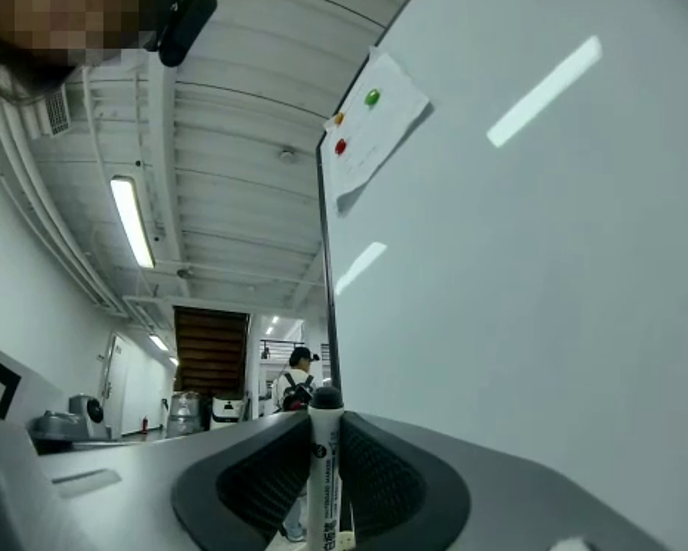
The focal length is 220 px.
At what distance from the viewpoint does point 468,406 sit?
0.11 metres

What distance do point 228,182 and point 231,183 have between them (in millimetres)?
27

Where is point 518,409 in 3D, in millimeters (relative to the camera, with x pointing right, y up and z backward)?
(90, -64, -83)

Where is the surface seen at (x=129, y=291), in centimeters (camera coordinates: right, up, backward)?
(-321.7, -12.3, -252.5)

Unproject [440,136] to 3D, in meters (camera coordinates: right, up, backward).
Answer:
(0.082, 0.120, -0.172)

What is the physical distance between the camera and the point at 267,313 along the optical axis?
10.593ft

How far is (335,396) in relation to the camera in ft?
0.31

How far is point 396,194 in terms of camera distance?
21.3 centimetres

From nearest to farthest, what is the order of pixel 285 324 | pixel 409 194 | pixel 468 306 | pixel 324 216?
1. pixel 468 306
2. pixel 409 194
3. pixel 324 216
4. pixel 285 324

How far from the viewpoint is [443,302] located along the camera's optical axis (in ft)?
0.47

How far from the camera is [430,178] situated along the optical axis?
0.578ft

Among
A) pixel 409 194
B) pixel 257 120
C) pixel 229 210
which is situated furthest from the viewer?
pixel 229 210

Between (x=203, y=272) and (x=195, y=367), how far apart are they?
1.86m

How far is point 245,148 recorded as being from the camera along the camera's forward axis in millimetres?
1490

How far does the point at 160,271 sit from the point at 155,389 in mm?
3471

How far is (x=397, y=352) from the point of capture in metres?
0.17

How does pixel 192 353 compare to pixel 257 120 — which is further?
pixel 192 353

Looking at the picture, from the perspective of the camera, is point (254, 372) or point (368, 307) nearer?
point (368, 307)

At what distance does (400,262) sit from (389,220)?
4.9cm

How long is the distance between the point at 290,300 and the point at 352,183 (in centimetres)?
332.0

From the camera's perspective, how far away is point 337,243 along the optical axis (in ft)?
1.02

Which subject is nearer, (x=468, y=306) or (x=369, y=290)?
(x=468, y=306)

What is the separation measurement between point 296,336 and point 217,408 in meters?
1.72
